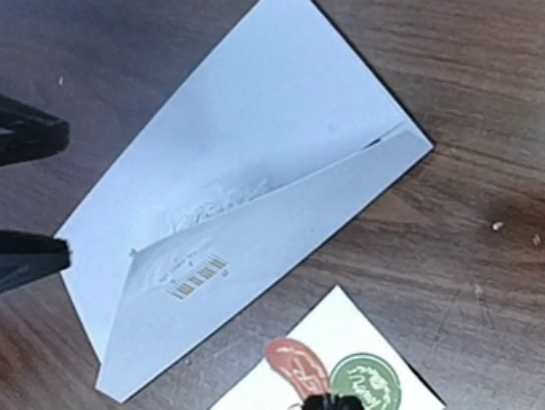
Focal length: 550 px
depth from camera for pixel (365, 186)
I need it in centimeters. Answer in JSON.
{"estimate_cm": 21.4}
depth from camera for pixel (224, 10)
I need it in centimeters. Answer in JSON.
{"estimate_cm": 26.5}
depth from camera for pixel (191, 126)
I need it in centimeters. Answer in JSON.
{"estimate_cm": 27.2}
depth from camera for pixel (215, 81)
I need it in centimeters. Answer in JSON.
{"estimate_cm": 26.5}
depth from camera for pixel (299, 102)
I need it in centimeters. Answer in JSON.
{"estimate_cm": 23.9}
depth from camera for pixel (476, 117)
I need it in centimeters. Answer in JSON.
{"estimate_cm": 19.6}
